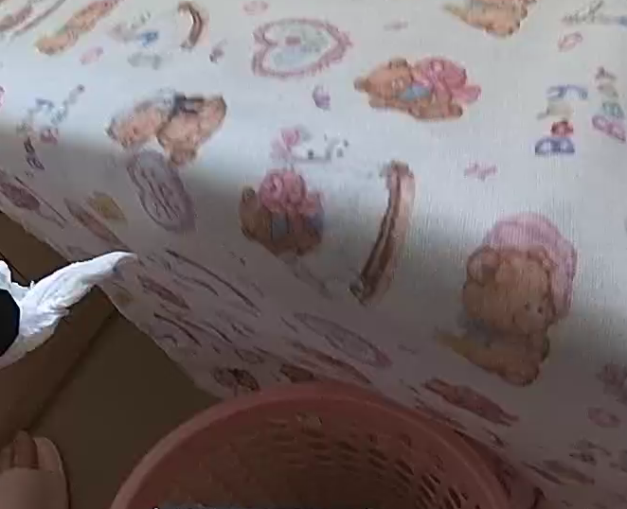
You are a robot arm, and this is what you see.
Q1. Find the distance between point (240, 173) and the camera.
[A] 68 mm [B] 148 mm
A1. [B]

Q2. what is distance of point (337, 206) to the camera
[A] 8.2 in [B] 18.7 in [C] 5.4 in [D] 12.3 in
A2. [C]

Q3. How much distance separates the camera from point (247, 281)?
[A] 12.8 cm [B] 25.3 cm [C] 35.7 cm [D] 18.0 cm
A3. [D]

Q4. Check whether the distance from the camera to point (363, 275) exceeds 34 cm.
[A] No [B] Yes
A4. [A]

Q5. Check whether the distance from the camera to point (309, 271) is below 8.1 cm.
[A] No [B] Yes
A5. [A]

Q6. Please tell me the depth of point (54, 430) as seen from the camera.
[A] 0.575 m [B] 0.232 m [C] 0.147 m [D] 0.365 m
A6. [A]

